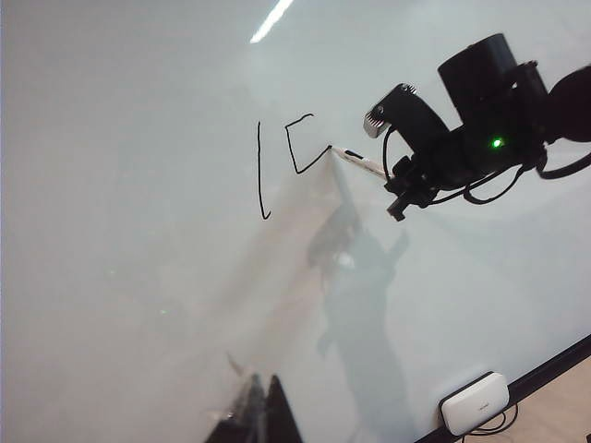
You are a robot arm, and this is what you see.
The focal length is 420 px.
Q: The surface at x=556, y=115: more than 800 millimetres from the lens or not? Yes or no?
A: No
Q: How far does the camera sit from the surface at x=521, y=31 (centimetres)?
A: 68.6 centimetres
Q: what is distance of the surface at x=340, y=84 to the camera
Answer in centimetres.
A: 59.2 centimetres
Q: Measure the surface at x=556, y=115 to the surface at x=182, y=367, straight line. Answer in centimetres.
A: 50.9 centimetres
